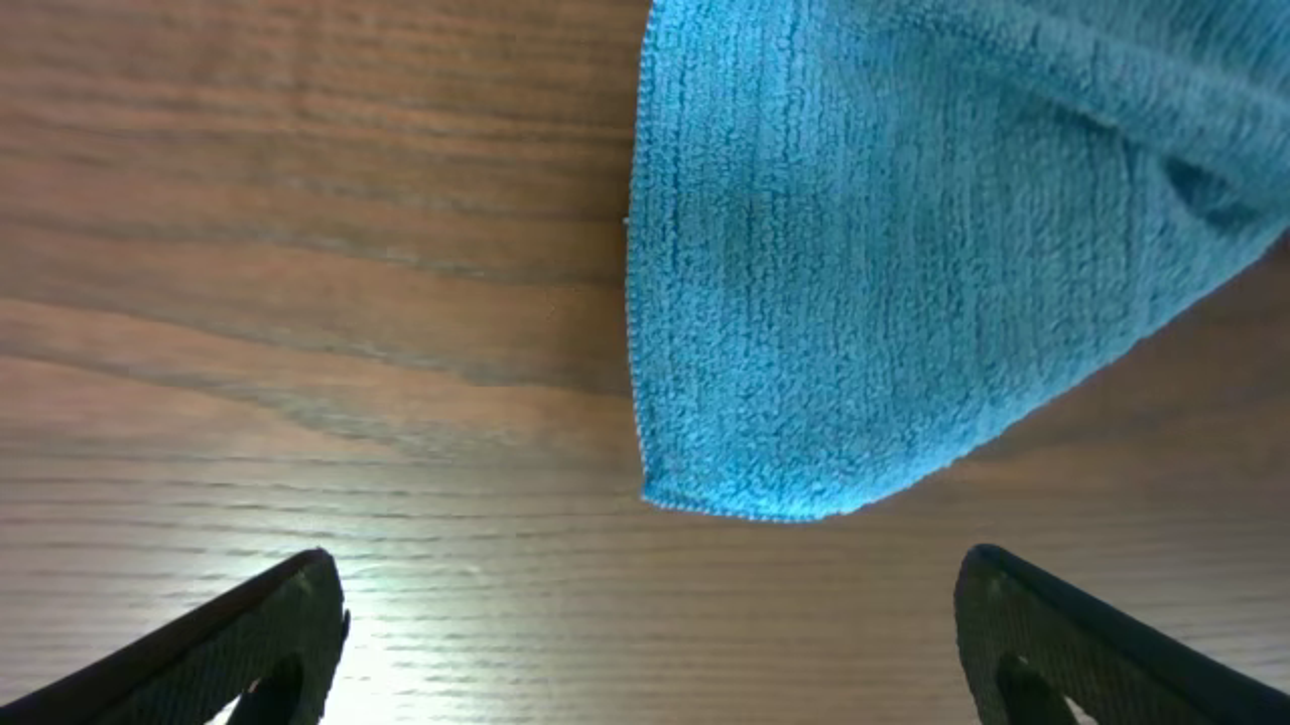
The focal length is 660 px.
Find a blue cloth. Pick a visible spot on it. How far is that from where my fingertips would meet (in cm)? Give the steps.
Where the fingertips would meet: pixel (637, 599), depth ≈ 9.5 cm
Blue cloth: pixel (956, 182), depth ≈ 16.9 cm
Ahead = object depth − fingertip depth = 16.9 − 9.5 = 7.4 cm
Right of the fingertips ≈ 8.2 cm
Down from the fingertips ≈ -8.1 cm
Distance = √(ahead² + right² + down²) = √(7.4² + 8.2² + (-8.1)²) = 13.7 cm
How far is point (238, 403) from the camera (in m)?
0.161
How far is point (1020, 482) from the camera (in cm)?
18.2
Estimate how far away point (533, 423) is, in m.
0.169
